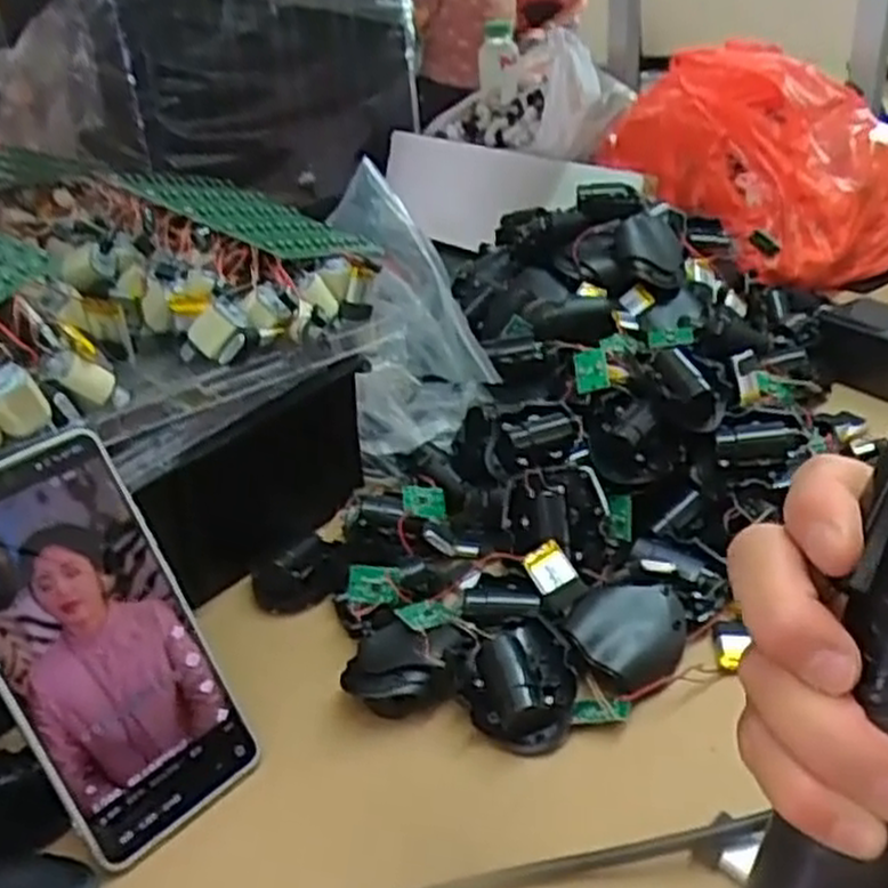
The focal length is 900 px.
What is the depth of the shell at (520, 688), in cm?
40.7
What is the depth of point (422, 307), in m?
0.561
